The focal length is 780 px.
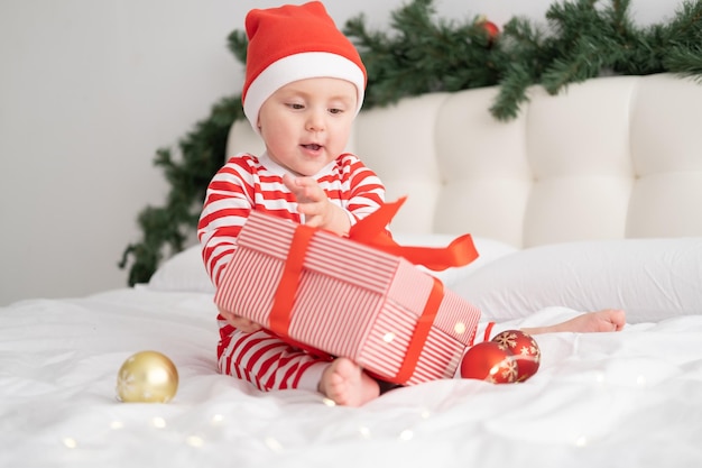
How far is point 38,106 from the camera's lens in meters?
3.27

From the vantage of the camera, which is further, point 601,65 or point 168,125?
point 168,125

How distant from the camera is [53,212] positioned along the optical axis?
129 inches

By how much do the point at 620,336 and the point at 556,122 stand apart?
1.04 m

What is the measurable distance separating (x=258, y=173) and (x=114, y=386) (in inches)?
17.3

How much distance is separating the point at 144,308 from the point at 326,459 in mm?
1236

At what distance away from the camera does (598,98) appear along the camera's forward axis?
1992 millimetres

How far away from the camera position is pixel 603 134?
1.99 metres

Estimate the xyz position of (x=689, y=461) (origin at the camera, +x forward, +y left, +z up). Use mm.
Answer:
(682, -297, -200)

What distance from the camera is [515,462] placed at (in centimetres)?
69

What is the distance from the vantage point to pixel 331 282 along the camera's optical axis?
0.93 meters

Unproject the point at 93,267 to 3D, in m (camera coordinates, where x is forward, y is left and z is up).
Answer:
(3.22, 1.07, -0.14)

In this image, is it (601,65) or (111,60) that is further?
(111,60)

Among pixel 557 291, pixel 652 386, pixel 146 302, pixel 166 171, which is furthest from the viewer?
pixel 166 171

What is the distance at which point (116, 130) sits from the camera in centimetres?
315

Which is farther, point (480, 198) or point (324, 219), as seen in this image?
point (480, 198)

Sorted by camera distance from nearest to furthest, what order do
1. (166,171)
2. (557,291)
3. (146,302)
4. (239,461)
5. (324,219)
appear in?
(239,461), (324,219), (557,291), (146,302), (166,171)

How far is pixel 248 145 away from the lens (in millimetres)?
2514

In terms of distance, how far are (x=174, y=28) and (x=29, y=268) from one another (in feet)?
3.94

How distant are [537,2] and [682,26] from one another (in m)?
0.49

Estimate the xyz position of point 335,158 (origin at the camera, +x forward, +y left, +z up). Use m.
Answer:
(1.40, 0.03, 0.14)

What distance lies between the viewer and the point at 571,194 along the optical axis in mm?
2027
